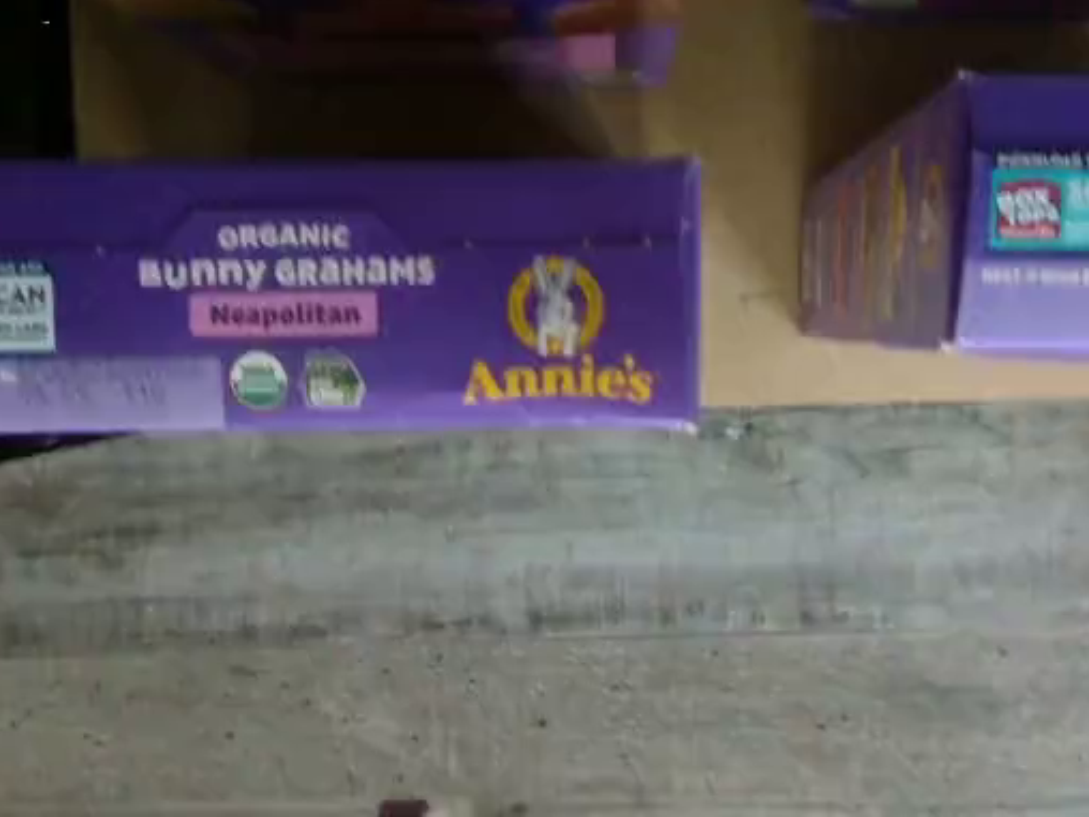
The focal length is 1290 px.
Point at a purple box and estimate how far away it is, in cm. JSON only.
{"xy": [76, 301], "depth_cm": 21.6}
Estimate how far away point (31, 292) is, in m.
0.216
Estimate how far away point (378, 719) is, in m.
0.488
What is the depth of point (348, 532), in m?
0.491
